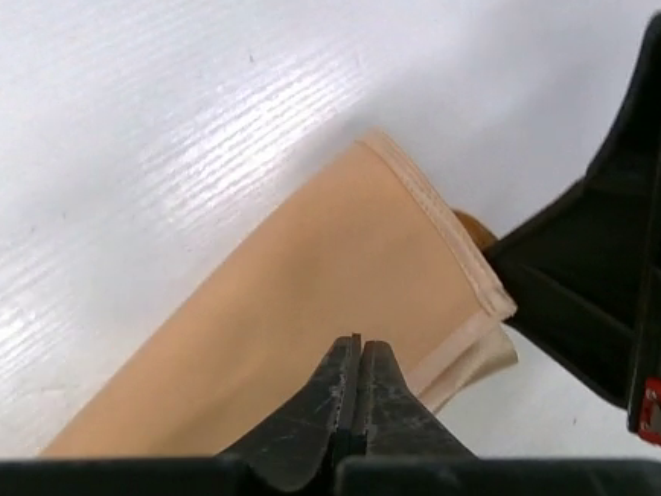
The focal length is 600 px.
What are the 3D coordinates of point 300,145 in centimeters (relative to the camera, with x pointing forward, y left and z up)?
(23.3, 1.1, 3.9)

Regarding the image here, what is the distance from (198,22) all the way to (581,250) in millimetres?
156

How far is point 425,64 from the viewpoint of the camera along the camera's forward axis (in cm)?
25.3

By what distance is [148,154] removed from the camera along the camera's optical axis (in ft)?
0.708

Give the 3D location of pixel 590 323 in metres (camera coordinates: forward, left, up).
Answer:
(0.167, -0.076, -0.022)

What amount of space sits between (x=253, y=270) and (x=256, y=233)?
1.9cm

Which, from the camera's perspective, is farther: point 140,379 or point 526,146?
point 526,146

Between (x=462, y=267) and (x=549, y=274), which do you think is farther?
(x=462, y=267)

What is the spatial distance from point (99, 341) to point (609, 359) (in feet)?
0.535

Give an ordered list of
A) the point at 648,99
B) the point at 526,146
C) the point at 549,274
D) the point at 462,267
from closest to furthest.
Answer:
the point at 648,99, the point at 549,274, the point at 462,267, the point at 526,146

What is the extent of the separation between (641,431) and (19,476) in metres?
0.146

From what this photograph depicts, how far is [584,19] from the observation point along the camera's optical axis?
0.283 meters

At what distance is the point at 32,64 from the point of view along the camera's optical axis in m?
0.207

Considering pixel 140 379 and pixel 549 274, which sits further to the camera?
pixel 140 379

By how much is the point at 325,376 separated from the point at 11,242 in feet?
0.446

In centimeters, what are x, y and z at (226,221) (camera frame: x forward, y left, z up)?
(22.2, 3.7, 0.9)

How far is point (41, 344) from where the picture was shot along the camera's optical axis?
0.656ft

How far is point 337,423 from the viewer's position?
90 mm

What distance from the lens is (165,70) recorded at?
0.220 metres

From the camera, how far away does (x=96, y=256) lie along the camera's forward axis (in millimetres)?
207

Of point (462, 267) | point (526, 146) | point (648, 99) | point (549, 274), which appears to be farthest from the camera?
point (526, 146)

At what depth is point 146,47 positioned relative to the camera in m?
0.218

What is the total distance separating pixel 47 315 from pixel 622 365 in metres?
0.179
